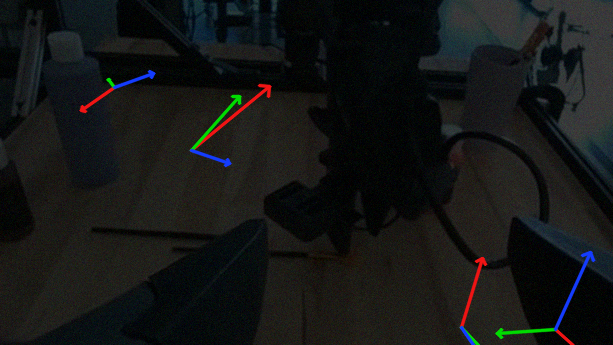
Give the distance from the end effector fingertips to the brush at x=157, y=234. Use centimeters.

roughly 41.9 cm

